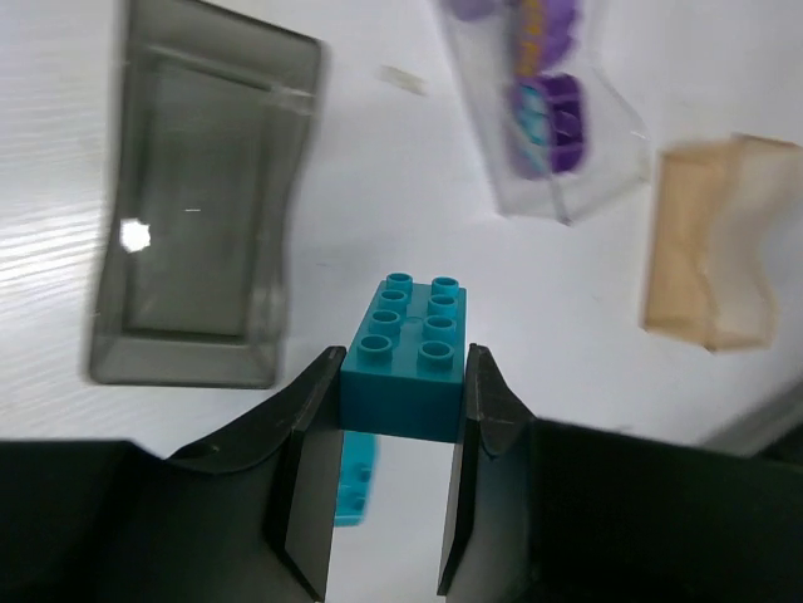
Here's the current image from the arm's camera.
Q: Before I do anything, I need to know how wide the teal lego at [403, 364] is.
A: About 1.2 inches.
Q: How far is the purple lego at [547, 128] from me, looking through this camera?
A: 11.8 inches, roughly.
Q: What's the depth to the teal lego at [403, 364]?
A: I'd estimate 5.2 inches.
